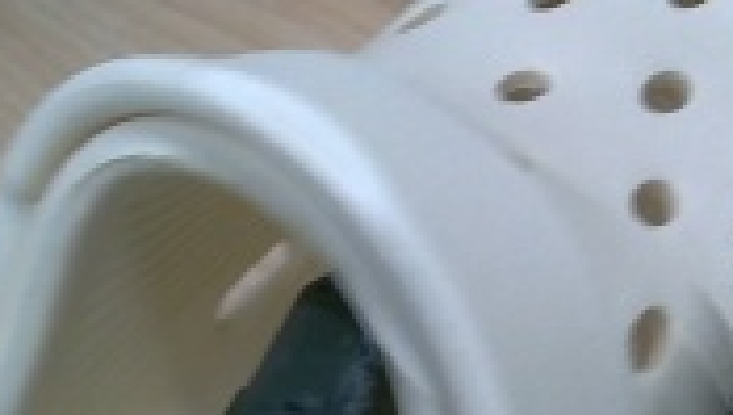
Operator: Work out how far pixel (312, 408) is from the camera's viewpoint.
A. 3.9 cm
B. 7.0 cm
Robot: B
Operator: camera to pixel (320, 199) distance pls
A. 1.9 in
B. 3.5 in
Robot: B
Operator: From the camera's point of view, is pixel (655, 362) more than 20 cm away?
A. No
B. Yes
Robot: A
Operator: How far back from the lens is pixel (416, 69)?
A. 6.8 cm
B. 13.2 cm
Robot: B
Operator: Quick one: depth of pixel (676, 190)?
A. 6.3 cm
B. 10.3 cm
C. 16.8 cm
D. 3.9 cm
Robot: B
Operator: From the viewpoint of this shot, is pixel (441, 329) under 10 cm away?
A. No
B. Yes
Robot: B
